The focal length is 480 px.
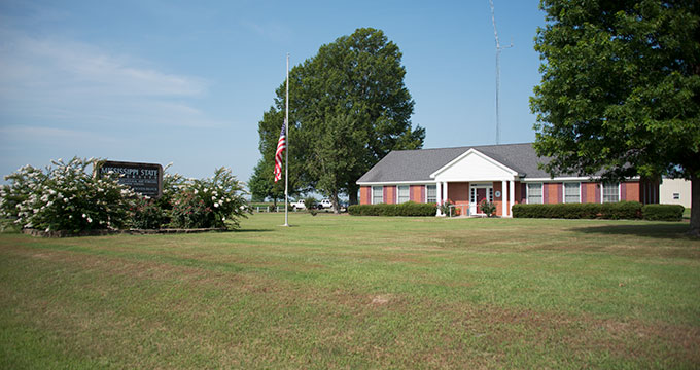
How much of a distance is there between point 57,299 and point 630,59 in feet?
48.4

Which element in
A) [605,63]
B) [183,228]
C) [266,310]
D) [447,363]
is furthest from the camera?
[183,228]

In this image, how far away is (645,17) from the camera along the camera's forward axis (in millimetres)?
13773

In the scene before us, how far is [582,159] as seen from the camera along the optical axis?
1673 cm

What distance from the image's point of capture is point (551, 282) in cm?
733

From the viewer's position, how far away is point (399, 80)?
54.4 m

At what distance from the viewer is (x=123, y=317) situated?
606 cm

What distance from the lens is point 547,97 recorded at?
15570 millimetres

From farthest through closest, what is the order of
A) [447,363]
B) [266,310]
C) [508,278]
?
[508,278], [266,310], [447,363]

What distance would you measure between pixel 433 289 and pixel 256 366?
3072 mm

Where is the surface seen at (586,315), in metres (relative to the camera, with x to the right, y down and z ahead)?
(2.73, 1.50, 5.60)

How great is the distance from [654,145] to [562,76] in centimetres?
322

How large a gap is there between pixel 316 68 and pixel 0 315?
5005 centimetres

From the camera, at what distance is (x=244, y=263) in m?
9.09

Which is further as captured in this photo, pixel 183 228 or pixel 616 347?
pixel 183 228

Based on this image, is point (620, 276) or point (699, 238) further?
point (699, 238)

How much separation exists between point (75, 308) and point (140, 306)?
0.89 meters

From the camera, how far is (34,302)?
685 cm

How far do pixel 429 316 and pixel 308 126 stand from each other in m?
46.4

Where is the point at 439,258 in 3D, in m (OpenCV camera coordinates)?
(1.83, 1.51, 9.95)

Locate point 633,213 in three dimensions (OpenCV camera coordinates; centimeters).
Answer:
(1651, 165, 2820)

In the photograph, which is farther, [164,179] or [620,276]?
[164,179]

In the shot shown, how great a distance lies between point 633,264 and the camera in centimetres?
908
